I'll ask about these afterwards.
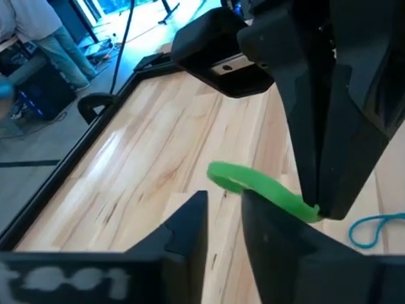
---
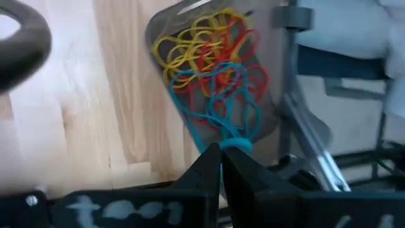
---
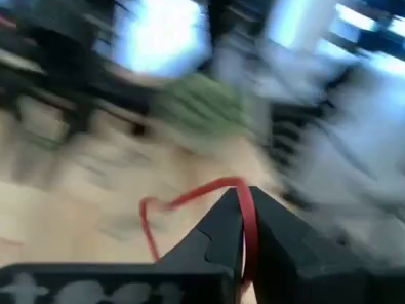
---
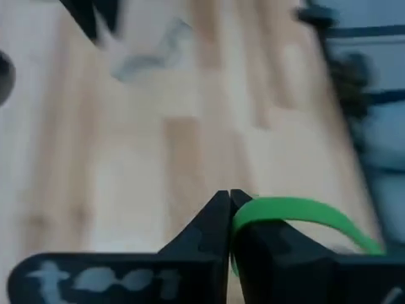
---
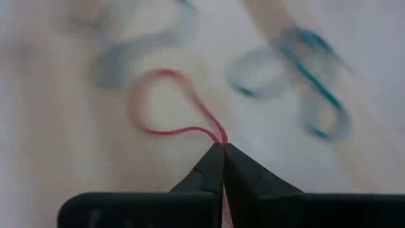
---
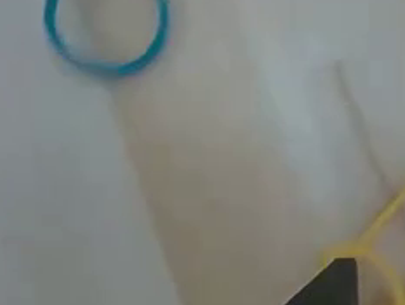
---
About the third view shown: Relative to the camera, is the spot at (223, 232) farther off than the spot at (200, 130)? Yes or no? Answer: No
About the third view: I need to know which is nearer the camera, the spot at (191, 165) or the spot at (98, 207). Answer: The spot at (98, 207)
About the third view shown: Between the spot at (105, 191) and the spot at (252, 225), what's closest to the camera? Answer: The spot at (252, 225)
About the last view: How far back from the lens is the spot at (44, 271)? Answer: 0.14 m
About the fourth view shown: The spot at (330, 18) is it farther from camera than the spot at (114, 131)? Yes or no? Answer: Yes
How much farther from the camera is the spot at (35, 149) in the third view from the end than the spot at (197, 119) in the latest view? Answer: 0.22 m
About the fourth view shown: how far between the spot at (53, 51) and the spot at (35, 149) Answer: 0.17 m
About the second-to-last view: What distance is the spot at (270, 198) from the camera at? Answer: 0.05 m
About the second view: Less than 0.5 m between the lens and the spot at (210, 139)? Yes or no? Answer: Yes
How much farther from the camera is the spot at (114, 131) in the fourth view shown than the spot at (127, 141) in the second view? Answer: 0.12 m
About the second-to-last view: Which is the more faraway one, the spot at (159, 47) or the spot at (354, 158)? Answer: The spot at (159, 47)
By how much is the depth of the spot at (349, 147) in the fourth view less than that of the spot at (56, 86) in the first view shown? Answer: 2.80 m
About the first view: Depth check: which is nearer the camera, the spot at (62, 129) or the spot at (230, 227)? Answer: The spot at (230, 227)
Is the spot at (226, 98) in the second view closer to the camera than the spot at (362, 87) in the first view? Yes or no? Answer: No
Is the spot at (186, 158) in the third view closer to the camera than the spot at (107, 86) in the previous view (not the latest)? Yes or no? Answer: No
